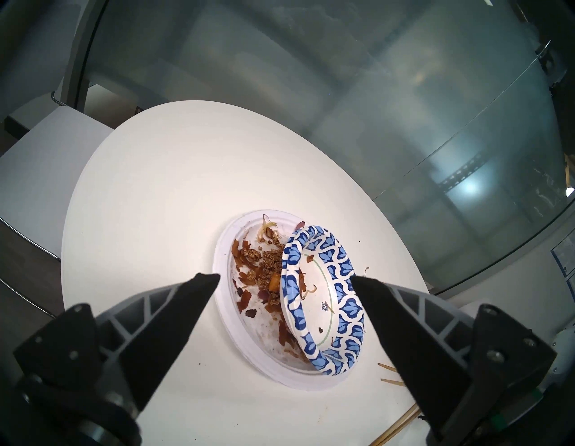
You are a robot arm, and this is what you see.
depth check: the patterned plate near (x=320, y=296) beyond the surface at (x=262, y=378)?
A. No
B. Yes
B

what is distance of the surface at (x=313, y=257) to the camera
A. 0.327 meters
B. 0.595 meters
A

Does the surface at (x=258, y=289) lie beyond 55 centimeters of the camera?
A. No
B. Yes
A

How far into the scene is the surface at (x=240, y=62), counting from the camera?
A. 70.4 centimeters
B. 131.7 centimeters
A

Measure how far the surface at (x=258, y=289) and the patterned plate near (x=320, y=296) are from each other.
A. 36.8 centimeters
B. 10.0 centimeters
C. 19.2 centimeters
B

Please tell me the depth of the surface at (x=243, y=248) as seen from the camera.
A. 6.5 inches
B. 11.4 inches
B

